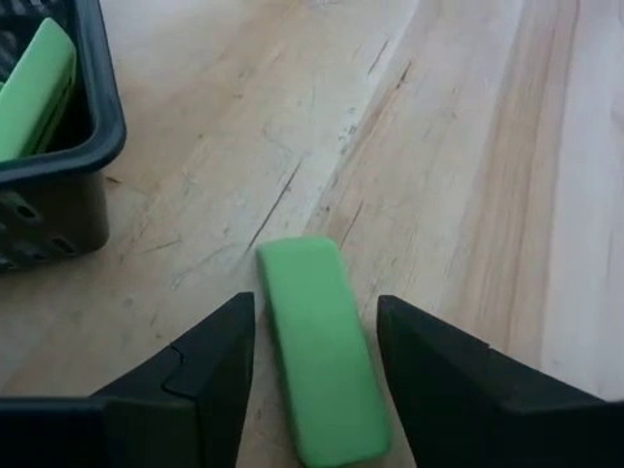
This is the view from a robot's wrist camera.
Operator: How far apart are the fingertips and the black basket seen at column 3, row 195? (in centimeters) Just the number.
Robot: 7.4
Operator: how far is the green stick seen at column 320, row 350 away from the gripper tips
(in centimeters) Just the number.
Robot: 1.2
